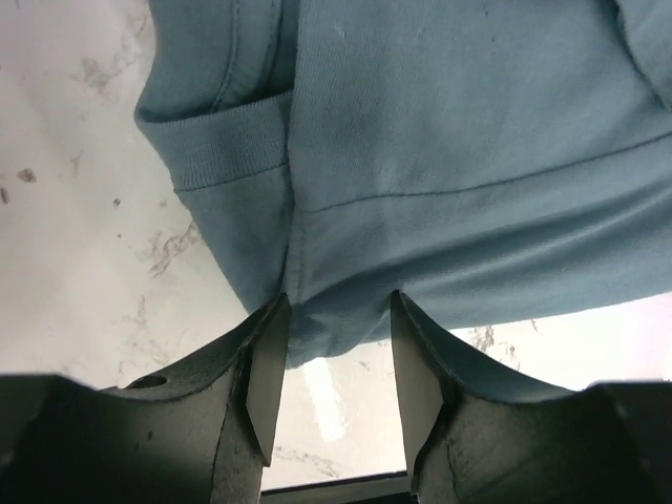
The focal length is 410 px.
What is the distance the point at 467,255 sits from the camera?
144 mm

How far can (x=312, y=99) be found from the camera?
11.6 cm

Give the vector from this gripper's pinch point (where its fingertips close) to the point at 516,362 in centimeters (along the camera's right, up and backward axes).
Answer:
(7.8, -2.9, -3.0)

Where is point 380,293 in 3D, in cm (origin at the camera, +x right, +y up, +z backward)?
(1.4, -1.4, -14.9)

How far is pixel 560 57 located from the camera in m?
0.117

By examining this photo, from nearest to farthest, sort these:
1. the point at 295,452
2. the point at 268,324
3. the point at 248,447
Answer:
the point at 248,447, the point at 268,324, the point at 295,452

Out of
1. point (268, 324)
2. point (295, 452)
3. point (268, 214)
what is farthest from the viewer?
point (295, 452)

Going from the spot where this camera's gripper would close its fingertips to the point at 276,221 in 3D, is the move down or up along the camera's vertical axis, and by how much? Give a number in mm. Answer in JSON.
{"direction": "up", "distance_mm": 30}

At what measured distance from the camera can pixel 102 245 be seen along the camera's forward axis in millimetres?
142

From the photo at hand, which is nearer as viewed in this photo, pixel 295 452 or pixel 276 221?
pixel 276 221

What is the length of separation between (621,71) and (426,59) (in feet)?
0.192

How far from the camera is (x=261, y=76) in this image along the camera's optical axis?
11.7 cm

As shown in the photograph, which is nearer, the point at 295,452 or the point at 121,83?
the point at 121,83

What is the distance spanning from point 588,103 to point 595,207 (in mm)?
36

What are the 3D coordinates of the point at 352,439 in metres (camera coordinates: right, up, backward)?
(0.005, -0.090, -0.199)

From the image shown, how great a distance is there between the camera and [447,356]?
9.0cm

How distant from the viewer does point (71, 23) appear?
0.361ft

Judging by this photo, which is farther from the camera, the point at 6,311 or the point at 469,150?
the point at 6,311

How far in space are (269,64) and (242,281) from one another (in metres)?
0.073

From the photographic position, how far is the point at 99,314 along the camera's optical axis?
0.514 feet

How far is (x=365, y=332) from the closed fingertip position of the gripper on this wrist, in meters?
0.018

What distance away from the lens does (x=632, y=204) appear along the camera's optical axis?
138 millimetres

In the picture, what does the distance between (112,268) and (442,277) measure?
118 millimetres

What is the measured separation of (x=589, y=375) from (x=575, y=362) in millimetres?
12

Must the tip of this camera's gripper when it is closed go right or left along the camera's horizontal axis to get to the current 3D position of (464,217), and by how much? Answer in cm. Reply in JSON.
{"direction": "right", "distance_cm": 4.2}

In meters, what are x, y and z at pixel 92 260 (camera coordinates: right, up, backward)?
(-0.088, -0.002, -0.145)

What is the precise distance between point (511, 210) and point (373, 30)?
71mm
